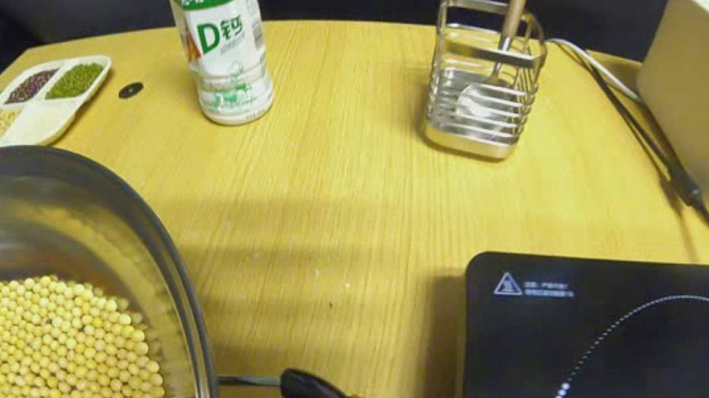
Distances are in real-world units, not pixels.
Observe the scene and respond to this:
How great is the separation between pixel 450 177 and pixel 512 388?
18.6 centimetres

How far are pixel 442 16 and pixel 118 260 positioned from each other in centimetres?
28.6

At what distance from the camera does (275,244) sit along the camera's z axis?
271mm

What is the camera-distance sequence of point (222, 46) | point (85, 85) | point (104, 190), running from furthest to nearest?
point (85, 85), point (222, 46), point (104, 190)

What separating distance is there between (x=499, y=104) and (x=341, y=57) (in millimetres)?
199

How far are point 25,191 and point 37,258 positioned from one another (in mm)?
46

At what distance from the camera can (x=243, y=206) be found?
0.292m

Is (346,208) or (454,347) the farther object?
(346,208)

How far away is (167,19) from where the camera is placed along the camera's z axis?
589 mm

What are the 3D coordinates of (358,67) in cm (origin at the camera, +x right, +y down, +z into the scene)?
(0.8, -15.2, 41.8)

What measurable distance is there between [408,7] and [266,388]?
0.591 m

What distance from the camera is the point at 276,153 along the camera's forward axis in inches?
12.94

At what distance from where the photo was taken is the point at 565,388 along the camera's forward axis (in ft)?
0.534

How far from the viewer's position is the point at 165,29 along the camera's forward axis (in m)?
0.497

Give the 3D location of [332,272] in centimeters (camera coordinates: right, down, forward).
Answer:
(-1.3, 5.1, 25.8)

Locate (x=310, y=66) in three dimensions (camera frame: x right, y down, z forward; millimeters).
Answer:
(-40, -156, 420)

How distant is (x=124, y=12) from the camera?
1.807 ft

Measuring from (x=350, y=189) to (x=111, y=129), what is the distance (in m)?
0.239

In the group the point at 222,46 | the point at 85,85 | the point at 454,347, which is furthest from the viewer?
the point at 85,85

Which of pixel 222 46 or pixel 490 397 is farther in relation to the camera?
pixel 222 46

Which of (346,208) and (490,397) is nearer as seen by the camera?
(490,397)

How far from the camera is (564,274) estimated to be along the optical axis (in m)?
0.204

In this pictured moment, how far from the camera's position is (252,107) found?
1.116 feet
